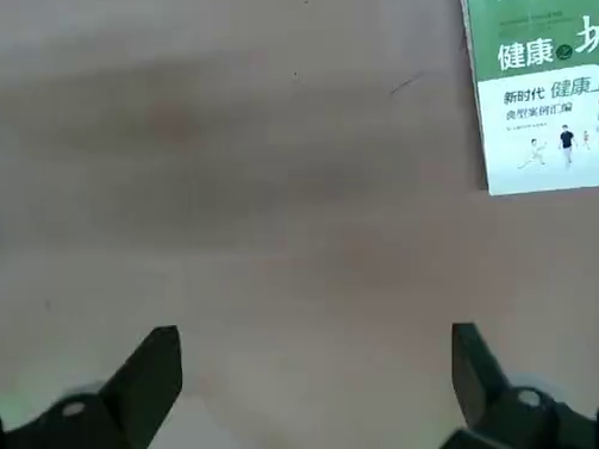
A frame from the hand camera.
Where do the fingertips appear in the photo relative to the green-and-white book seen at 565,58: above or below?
Below
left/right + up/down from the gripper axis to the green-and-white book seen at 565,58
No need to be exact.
Right by 22 cm, up by 12 cm
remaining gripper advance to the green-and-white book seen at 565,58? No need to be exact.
32 cm
